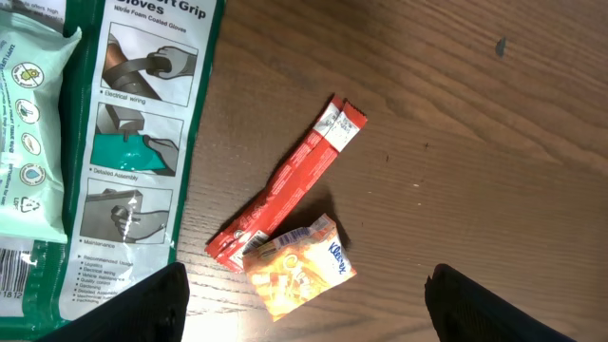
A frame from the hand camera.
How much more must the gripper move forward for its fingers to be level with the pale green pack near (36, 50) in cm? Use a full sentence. Ignoring sideways offset, the pale green pack near (36, 50) is ahead of the fingertips along the approach axis by 9.5 cm.
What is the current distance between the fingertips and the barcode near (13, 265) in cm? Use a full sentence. The straight-line distance between the gripper tips and the barcode near (13, 265) is 20.5 cm.
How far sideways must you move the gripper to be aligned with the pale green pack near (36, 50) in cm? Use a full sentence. The left-right offset of the pale green pack near (36, 50) with respect to the end effector is 13.7 cm to the left.
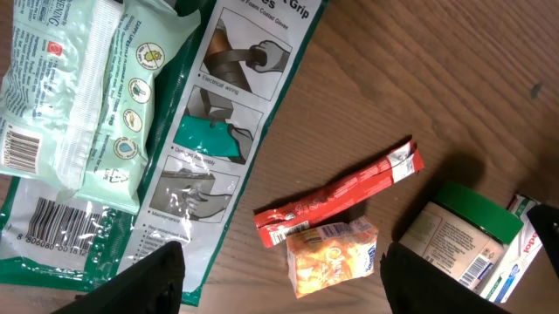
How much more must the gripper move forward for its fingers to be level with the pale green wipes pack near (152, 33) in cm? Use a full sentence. Ignoring sideways offset, the pale green wipes pack near (152, 33) is ahead of the fingertips along the approach axis by 7.9 cm.
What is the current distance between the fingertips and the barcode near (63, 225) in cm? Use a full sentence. The straight-line distance between the gripper tips and the barcode near (63, 225) is 16.0 cm.
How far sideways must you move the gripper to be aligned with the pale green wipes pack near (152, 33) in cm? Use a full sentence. The left-right offset of the pale green wipes pack near (152, 33) with respect to the end effector is 6.3 cm to the left.
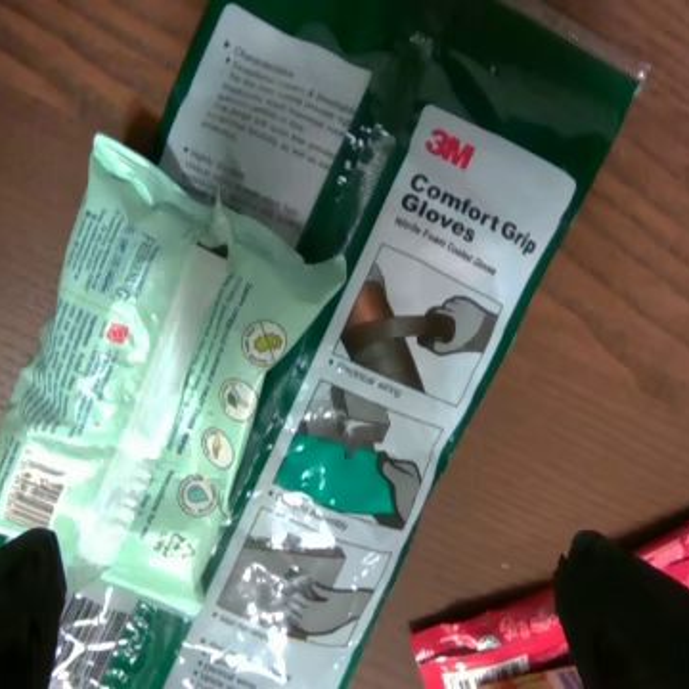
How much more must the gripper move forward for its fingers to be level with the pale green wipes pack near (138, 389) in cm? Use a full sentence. Ignoring sideways offset, the pale green wipes pack near (138, 389) is ahead of the fingertips along the approach axis by 8.3 cm.
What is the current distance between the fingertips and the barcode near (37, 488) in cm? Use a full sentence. The straight-line distance between the gripper tips and the barcode near (37, 488) is 11.8 cm.
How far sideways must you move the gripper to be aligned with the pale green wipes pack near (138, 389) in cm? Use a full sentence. The left-right offset of the pale green wipes pack near (138, 389) with respect to the end effector is 4.8 cm to the left.
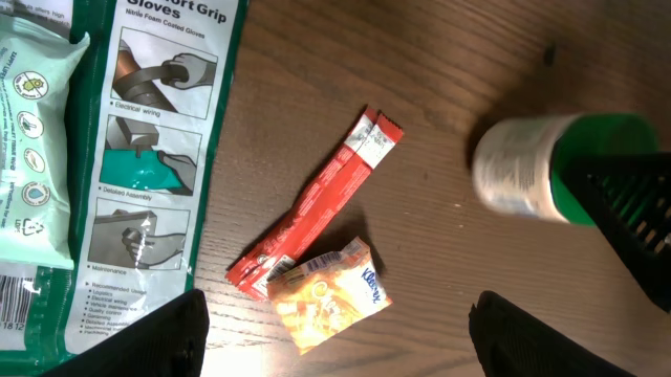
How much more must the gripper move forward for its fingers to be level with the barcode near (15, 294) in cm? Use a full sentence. Ignoring sideways offset, the barcode near (15, 294) is ahead of the fingertips along the approach axis by 7.4 cm.
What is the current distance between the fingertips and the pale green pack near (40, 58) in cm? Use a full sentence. The straight-line distance between the gripper tips and the pale green pack near (40, 58) is 17.9 cm.
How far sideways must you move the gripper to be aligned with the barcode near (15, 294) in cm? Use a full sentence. The left-right offset of the barcode near (15, 294) with respect to the end effector is 18.2 cm to the left.
